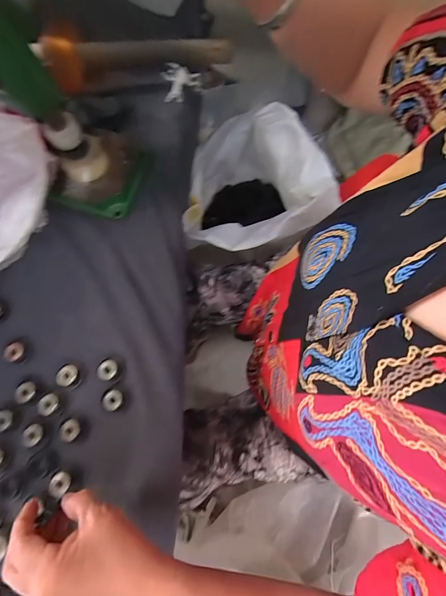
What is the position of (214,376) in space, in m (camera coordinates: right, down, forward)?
(-0.025, 0.221, 0.834)

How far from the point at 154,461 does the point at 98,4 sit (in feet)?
2.451

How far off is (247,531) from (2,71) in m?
0.763

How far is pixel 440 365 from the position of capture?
0.553 feet

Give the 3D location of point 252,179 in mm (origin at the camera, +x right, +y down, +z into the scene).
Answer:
(72, -291, 731)

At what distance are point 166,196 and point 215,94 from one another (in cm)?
62.2

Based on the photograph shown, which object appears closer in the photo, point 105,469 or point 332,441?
point 332,441

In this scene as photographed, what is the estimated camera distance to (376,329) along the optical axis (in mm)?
210

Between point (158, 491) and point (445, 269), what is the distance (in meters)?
0.353

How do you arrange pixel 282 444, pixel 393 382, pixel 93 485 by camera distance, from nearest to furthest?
pixel 393 382 < pixel 93 485 < pixel 282 444

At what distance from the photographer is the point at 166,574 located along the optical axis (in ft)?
0.817

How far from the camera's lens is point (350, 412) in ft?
0.789

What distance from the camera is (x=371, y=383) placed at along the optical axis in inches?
8.68

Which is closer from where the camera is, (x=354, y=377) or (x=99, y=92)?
(x=354, y=377)

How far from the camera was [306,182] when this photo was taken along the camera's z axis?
596 millimetres

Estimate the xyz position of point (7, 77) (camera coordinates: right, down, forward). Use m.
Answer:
(-0.199, -0.204, 0.273)

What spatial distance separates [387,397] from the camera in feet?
0.684

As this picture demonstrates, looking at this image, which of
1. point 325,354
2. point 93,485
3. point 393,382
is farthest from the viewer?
point 93,485

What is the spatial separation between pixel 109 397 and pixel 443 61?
0.456 meters

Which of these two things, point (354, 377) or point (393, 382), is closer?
point (393, 382)

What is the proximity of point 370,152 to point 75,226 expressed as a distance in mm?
975

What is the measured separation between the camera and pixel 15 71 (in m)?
0.270

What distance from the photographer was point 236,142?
614 millimetres
